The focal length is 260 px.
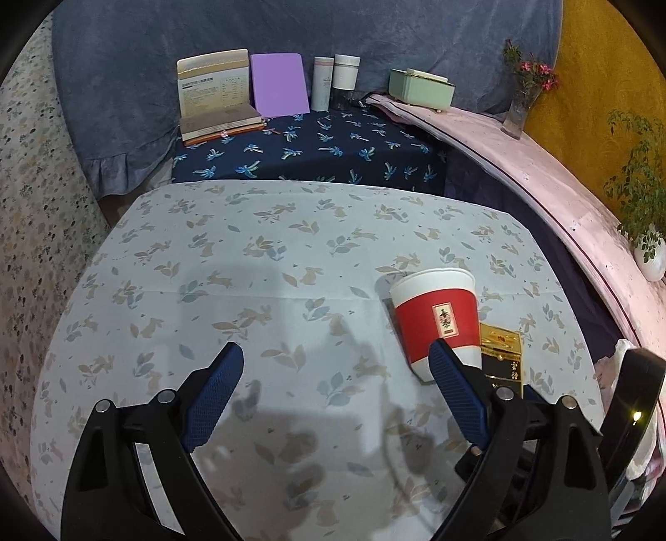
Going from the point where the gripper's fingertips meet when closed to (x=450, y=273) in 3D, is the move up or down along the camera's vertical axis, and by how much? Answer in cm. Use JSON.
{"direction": "up", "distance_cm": 3.2}

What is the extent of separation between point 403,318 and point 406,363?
0.121ft

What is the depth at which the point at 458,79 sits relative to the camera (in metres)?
0.727

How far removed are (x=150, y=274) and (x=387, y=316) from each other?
25.1 centimetres

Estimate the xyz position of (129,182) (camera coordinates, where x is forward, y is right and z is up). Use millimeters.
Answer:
(537, -600, 258)

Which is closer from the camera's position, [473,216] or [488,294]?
[488,294]

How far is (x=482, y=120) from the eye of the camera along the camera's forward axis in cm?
78.2

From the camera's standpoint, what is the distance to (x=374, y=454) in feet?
0.472

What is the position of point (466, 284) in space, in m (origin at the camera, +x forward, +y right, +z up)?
(0.196, 0.112, -0.012)

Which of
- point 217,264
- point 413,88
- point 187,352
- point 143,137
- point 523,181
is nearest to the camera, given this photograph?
point 187,352

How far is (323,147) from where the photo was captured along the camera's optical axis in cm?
51.4

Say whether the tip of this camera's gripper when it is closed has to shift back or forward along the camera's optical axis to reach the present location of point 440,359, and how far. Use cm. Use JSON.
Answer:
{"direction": "back", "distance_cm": 3.1}

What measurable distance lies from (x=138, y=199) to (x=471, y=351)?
1.624 ft

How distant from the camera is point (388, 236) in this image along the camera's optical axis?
291mm

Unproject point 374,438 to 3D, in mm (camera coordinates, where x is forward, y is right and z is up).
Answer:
(152, 29, -120)

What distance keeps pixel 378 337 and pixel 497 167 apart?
48.5 cm

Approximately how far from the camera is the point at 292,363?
0.186 meters

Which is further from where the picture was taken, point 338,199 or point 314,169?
point 314,169

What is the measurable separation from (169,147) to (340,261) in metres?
0.679

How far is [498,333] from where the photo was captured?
0.201 meters

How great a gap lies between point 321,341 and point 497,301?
0.197 meters

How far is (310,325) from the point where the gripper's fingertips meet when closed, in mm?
83

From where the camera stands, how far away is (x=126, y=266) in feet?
0.756

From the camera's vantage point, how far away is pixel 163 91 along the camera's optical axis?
17.60 inches

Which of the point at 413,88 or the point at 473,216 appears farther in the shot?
the point at 413,88

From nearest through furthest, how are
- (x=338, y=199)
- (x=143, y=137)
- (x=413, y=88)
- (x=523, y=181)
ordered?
(x=338, y=199)
(x=523, y=181)
(x=143, y=137)
(x=413, y=88)

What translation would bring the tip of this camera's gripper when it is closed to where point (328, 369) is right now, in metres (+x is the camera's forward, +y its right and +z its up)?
(0.055, -0.004, -0.041)
